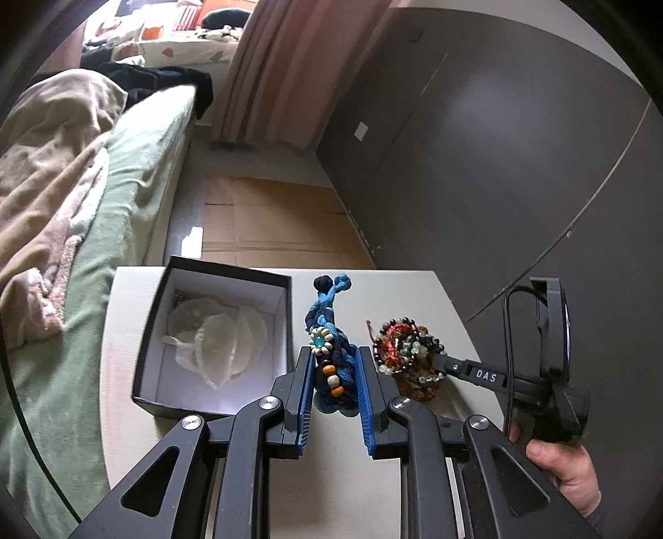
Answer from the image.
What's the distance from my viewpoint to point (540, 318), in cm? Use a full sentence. Point (540, 318) appears at a camera distance of 16 centimetres.
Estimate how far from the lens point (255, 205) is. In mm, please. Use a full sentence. Along the camera's viewing axis, point (255, 205) is 1023 millimetres out.
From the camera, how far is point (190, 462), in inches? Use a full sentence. The distance between the lens and point (190, 462) is 2 inches.
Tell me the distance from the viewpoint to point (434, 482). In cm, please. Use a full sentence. Point (434, 482) has a depth from the camera of 4 centimetres.
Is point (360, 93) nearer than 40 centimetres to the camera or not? no
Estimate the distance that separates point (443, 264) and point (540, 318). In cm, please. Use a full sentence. The Euclidean distance from point (443, 264) to point (540, 318) measures 65 centimetres.
